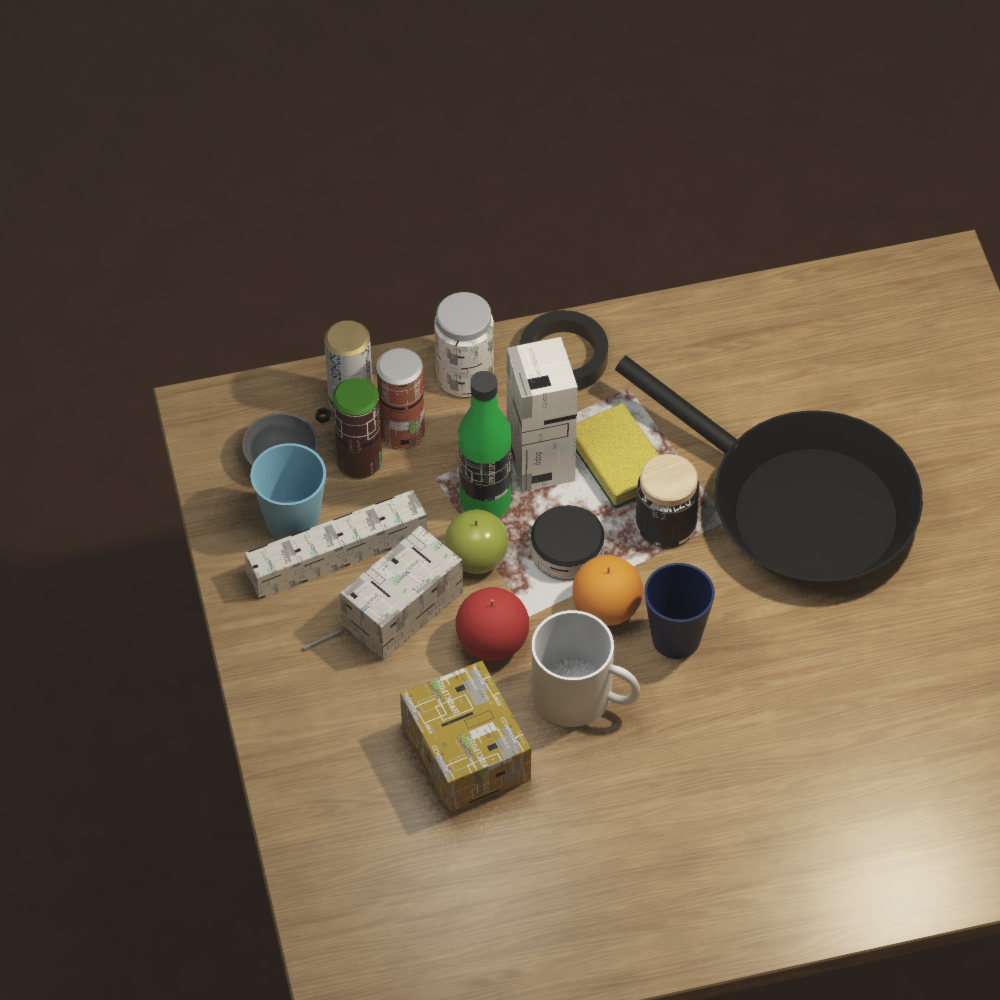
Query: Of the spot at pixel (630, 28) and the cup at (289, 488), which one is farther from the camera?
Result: The spot at pixel (630, 28)
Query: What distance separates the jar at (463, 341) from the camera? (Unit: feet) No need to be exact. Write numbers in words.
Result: Thirteen feet
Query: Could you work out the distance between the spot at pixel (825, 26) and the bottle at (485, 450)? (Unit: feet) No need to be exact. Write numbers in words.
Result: Six feet
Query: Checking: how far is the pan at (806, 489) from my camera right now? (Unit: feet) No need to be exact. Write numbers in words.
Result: Thirteen feet
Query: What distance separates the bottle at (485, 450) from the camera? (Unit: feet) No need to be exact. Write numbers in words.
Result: Thirteen feet
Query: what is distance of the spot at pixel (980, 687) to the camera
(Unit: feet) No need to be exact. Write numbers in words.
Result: Thirteen feet
